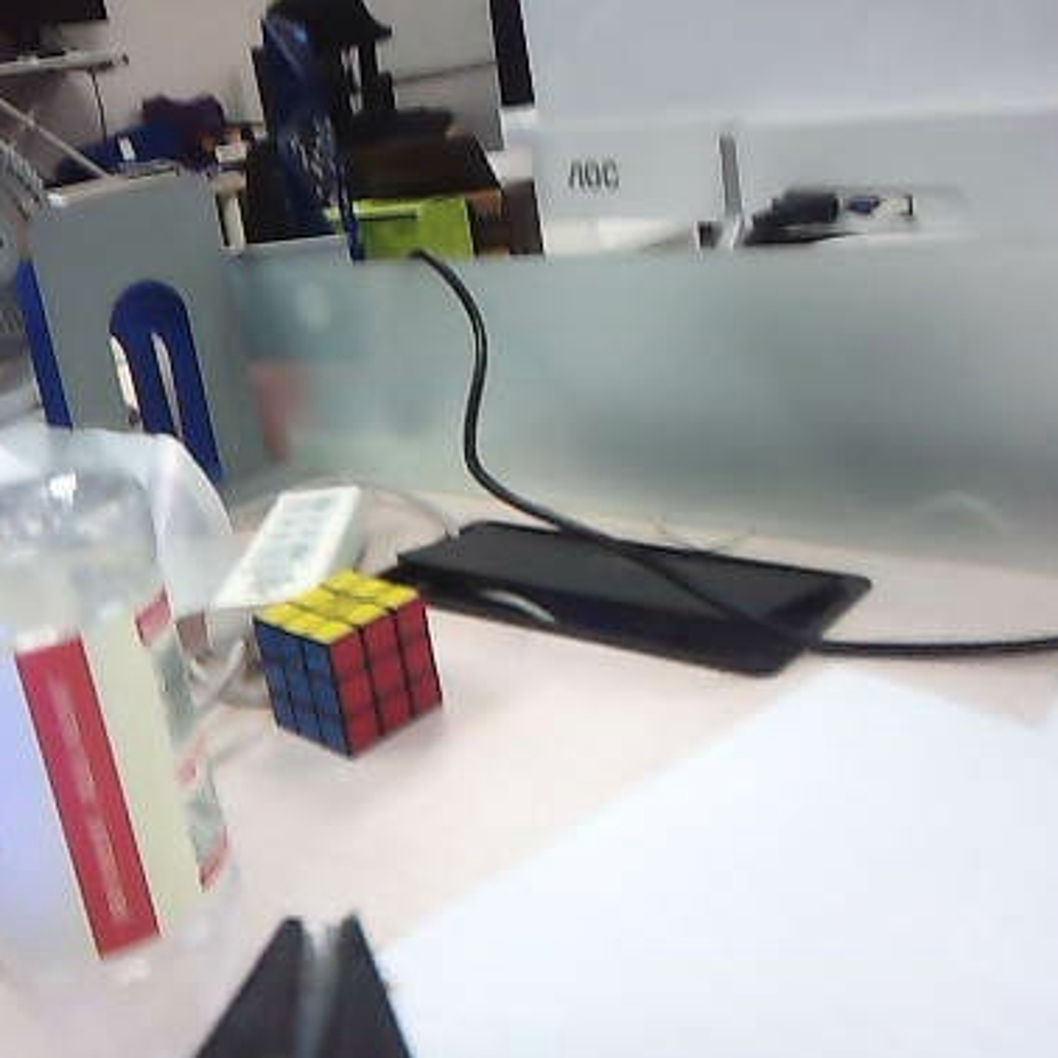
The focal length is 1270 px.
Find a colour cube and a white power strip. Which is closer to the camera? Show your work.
Colour cube: at (348, 647), depth ≈ 55.4 cm
White power strip: at (312, 535), depth ≈ 73.0 cm
Depths: 55.4 < 73.0
Closer to the camera: colour cube
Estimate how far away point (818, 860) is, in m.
0.443
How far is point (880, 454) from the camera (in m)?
0.664
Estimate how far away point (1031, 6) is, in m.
0.671
